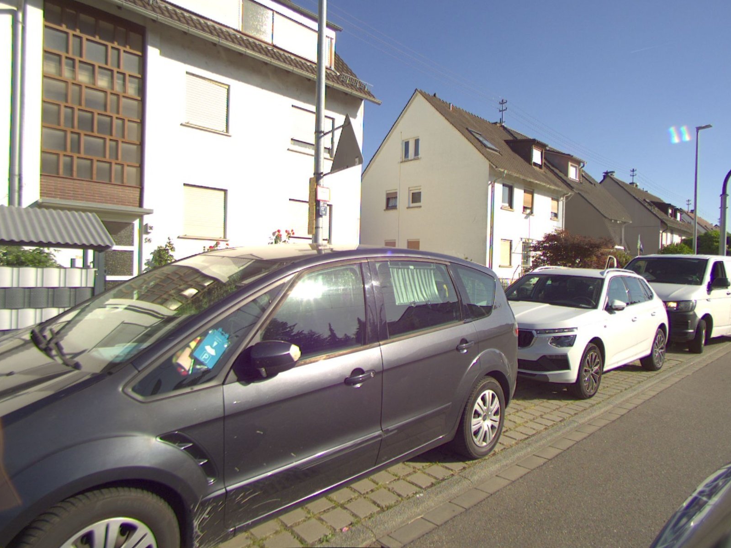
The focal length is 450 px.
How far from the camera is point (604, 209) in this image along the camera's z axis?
31.4 meters

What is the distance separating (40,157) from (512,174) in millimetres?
19759

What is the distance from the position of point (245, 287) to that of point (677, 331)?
30.8ft

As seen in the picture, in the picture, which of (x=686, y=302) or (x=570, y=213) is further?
(x=570, y=213)

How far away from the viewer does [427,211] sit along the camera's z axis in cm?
2399

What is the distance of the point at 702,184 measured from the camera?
77.0 ft

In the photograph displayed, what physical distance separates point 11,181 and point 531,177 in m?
21.0

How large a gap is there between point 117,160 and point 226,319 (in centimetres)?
827

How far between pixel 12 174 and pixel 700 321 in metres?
13.7

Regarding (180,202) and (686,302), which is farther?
(180,202)

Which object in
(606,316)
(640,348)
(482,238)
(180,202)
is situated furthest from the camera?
(482,238)

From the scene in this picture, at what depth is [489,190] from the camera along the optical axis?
70.5 feet

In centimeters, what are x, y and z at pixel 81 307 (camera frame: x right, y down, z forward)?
(-187, 21, 288)

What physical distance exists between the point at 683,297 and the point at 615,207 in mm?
26566

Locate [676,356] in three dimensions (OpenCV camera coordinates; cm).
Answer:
(558, 143, 849)

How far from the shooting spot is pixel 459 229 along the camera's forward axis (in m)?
22.6

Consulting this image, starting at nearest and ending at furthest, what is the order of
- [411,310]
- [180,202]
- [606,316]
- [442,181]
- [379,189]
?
[411,310] → [606,316] → [180,202] → [442,181] → [379,189]

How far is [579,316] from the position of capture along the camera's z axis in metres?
5.58

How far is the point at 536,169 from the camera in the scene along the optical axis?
24.9 meters

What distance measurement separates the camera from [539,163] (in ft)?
90.2

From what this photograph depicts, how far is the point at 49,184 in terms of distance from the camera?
361 inches

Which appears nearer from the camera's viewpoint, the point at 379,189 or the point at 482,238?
the point at 482,238

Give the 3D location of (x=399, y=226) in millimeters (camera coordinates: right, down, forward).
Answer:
(1838, -2556, 25352)
